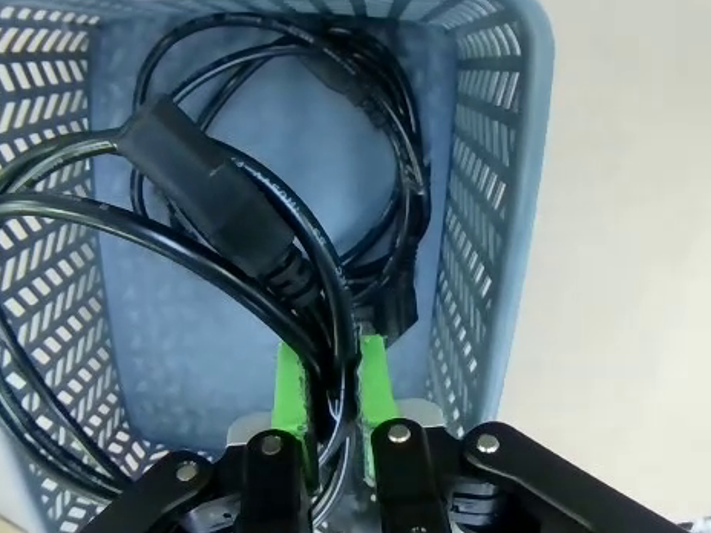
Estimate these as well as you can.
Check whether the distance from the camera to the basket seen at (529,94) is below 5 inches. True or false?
False.
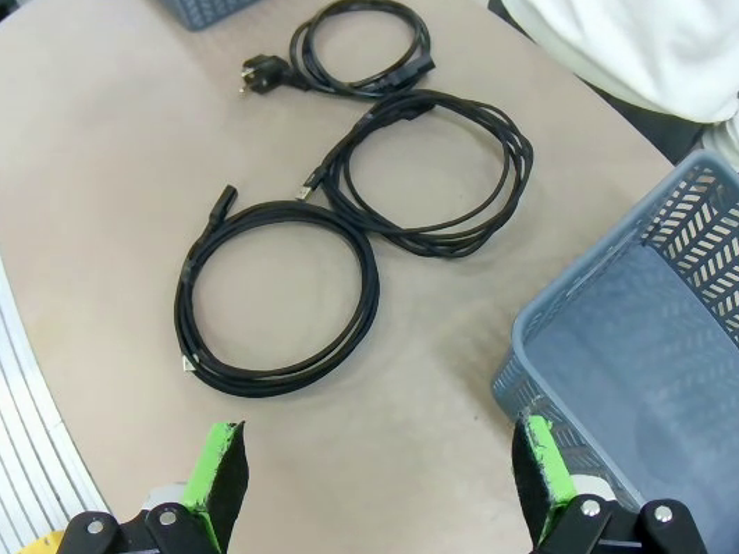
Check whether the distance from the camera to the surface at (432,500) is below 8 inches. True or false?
False.
